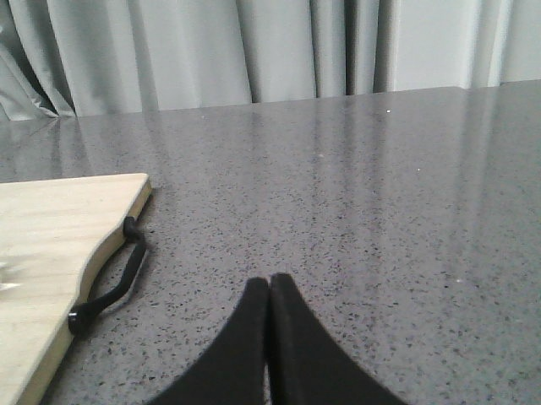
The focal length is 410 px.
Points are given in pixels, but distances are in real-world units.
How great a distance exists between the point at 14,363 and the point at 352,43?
0.64 metres

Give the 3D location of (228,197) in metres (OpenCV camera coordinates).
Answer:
(-0.040, 0.004, 0.372)

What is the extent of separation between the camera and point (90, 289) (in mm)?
261

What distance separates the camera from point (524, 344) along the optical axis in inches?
7.89

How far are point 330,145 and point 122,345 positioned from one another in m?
0.33

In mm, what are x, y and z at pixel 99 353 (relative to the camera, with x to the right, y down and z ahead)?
(-88, 81, 212)

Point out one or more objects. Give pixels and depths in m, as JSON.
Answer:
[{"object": "black strap handle", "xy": [131, 272], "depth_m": 0.257}]

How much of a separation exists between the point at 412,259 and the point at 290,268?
0.261ft

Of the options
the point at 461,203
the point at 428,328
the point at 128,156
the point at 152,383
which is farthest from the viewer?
the point at 128,156

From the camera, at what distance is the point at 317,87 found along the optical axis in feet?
2.32

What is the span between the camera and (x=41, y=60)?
2.102 feet

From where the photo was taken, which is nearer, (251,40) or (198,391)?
(198,391)

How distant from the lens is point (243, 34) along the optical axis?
667 mm

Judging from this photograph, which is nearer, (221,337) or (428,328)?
(221,337)

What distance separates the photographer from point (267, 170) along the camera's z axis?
425 mm

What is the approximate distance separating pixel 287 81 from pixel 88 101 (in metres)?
0.33

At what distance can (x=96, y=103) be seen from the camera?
0.69 m

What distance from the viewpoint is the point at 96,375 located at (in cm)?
19.9
